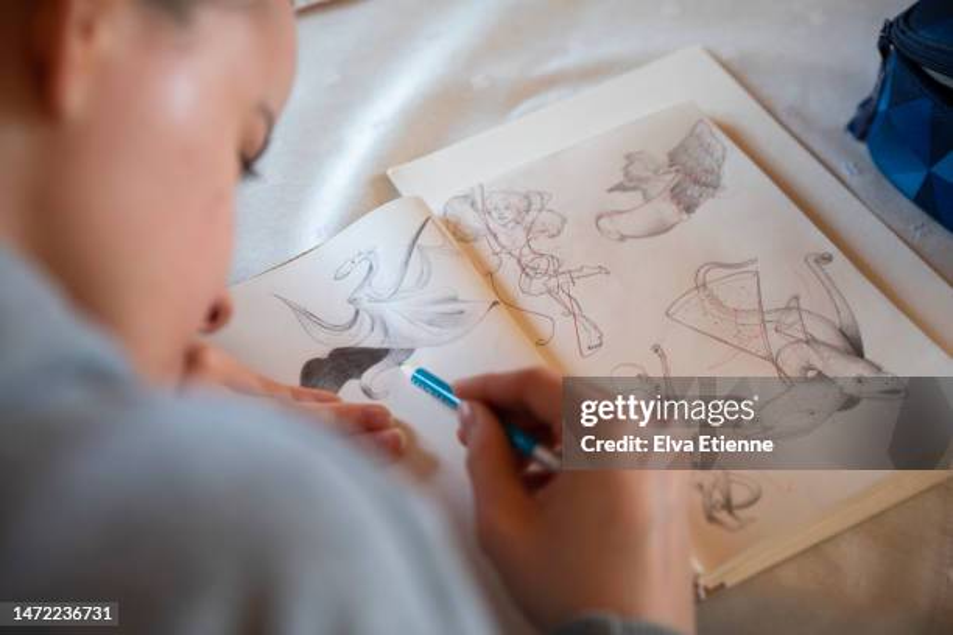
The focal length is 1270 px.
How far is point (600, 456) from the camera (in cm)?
70.1
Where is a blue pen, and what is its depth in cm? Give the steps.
Pixel: (511, 430)
Endpoints: (404, 366), (558, 466)
Size in the image = √((558 - 404)² + (466 - 366)²) = 184 px
Physical size ≈ 10.5 cm
Depth = focal length · physical size / size in the image = 1270 · 10.5 / 184 = 72.5 cm
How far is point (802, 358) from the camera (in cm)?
77.3
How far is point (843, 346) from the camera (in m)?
0.78
